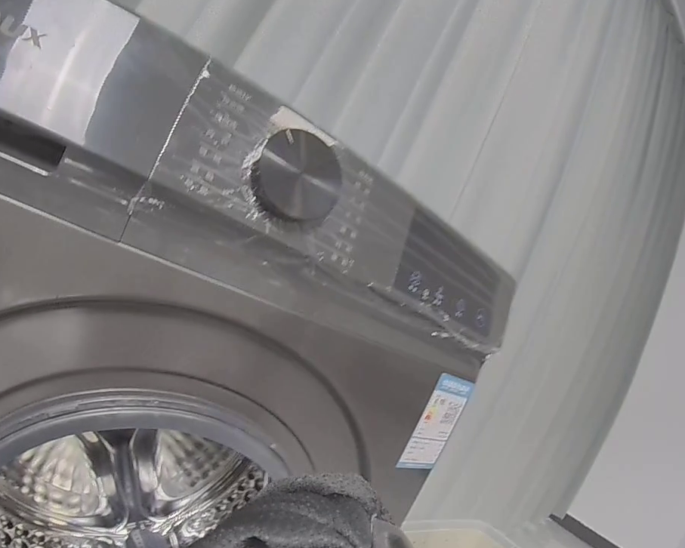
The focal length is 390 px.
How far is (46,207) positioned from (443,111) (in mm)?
880

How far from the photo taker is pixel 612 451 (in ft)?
6.271

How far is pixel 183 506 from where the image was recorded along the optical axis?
0.566 metres

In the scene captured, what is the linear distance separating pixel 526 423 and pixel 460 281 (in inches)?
51.93

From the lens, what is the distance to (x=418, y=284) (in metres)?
0.330

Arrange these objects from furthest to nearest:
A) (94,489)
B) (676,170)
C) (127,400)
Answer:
(676,170) → (94,489) → (127,400)

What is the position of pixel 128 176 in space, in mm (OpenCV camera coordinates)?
(-117, -55, 199)

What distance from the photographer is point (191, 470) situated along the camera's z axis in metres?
0.571

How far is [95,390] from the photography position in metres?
0.223

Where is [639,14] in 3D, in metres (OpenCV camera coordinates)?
(1.336, -1.235, 1.355)

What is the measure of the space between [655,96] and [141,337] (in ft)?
7.519

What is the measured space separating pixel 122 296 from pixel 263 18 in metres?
0.730

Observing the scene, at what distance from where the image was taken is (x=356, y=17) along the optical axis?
2.439 feet

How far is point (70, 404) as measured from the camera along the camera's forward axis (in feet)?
0.691

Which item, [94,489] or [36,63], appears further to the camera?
[94,489]

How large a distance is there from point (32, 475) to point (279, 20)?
0.888m

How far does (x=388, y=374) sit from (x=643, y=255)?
2016mm

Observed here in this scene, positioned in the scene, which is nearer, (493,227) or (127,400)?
(127,400)

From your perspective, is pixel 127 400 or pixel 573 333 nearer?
pixel 127 400

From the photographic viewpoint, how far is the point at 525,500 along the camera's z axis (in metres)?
1.596

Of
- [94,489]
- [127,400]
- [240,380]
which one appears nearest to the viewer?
[127,400]

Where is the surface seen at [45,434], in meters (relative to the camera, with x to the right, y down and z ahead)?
(-0.191, 0.098, 0.201)

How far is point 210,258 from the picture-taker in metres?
0.237
